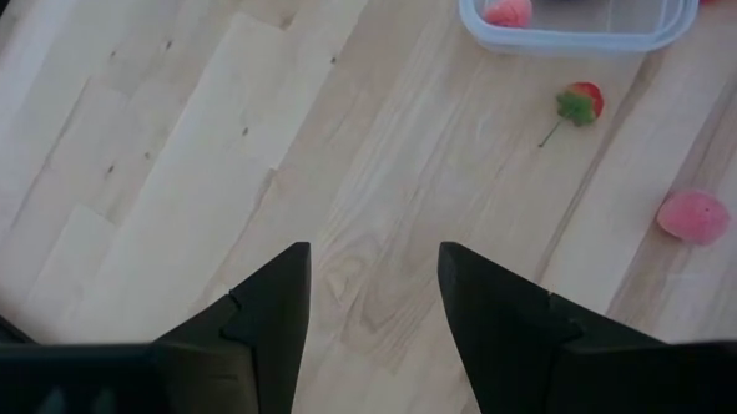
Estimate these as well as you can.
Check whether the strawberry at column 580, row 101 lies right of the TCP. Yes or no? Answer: yes
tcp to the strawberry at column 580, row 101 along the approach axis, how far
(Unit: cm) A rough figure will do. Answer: 15
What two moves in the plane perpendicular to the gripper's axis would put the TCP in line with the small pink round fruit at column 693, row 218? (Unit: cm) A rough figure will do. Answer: right: 19, down: 4
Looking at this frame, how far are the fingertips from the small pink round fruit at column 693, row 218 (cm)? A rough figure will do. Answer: 22
